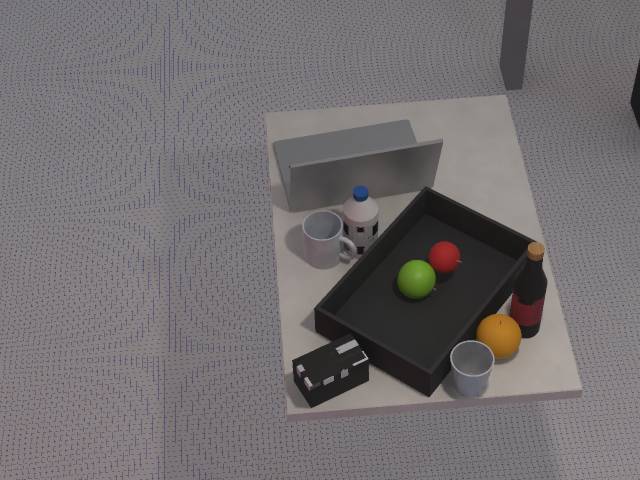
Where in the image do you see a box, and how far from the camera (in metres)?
(330, 370), 2.252 metres

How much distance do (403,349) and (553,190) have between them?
1.432 m

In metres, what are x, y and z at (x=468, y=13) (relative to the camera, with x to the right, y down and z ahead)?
(0.497, -0.757, 4.176)

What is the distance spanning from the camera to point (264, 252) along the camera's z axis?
3523 mm

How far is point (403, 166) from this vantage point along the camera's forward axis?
2.511 meters

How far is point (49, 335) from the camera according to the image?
335.6cm

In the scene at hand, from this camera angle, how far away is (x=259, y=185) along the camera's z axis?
3692 mm

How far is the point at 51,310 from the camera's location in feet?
11.190

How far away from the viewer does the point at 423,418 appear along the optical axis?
10.342ft

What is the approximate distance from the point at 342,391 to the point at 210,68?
196.7 cm

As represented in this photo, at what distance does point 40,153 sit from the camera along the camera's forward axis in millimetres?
3805

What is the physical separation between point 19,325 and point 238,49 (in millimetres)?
1239

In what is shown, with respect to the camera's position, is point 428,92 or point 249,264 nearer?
point 249,264

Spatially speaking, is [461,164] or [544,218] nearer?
[461,164]

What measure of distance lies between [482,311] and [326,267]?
1.122 feet

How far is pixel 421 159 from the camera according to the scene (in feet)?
8.201

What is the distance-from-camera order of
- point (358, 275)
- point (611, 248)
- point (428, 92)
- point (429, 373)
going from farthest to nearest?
point (428, 92), point (611, 248), point (358, 275), point (429, 373)

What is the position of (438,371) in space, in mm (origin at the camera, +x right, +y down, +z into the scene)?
(215, 239, 2265)

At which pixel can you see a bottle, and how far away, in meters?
(529, 292), 2.266 meters
